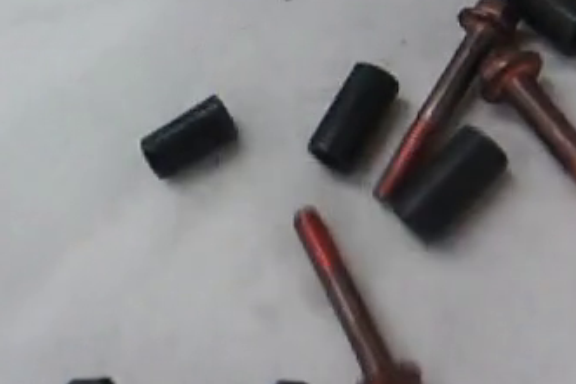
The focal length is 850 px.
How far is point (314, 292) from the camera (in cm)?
28.1
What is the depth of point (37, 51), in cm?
40.4
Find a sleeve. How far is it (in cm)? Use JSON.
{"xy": [188, 136], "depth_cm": 31.6}
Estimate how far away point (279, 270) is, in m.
0.291
